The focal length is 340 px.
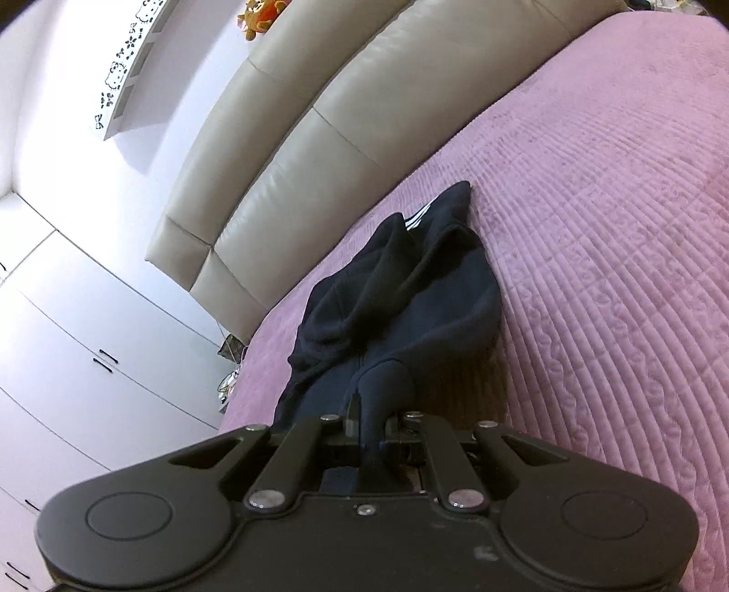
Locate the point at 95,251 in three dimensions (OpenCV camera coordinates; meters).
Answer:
(-1.723, -0.408, 1.578)

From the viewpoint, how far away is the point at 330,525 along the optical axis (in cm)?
5.0

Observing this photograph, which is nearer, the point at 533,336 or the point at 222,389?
the point at 533,336

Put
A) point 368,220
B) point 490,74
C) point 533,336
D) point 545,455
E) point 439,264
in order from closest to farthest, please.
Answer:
1. point 545,455
2. point 533,336
3. point 439,264
4. point 490,74
5. point 368,220

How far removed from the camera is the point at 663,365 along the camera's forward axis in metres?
0.17

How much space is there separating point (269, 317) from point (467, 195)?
3.209 feet

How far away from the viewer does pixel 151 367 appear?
1562 mm

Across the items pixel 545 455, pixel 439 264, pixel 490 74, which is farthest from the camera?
pixel 490 74

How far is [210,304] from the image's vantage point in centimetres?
133.7

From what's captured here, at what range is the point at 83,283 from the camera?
1.50 m

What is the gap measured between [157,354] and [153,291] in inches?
15.72

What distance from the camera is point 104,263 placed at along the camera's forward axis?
1638 millimetres

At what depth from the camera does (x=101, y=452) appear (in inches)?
45.26

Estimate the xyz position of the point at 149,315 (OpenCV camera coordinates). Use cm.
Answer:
(-131.3, -0.7, 170.1)

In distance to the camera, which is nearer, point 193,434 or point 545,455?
point 545,455

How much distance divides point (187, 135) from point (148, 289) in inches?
39.25

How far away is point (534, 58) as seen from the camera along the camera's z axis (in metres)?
0.60

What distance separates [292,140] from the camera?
36.61 inches

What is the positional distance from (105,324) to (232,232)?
1.10 metres

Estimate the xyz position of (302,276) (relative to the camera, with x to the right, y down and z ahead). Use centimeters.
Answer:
(-24.4, -14.3, 117.6)

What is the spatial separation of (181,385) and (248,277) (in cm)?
87.1

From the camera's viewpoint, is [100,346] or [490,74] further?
[100,346]

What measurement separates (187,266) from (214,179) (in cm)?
41.8
